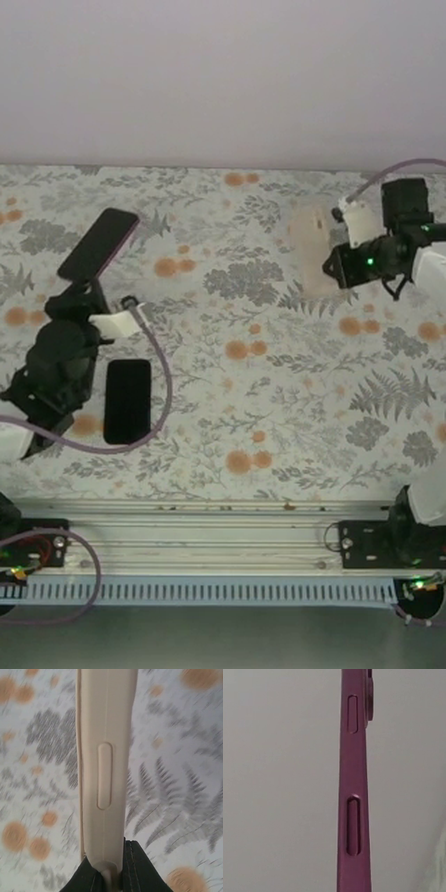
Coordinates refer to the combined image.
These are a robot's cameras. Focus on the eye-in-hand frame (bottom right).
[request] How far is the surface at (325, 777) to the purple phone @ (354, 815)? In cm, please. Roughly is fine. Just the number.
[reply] 44
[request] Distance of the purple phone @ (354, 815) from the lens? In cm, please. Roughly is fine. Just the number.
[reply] 10
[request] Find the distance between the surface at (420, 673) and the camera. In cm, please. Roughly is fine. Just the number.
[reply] 49
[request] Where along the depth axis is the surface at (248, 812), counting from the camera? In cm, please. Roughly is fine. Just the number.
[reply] 55
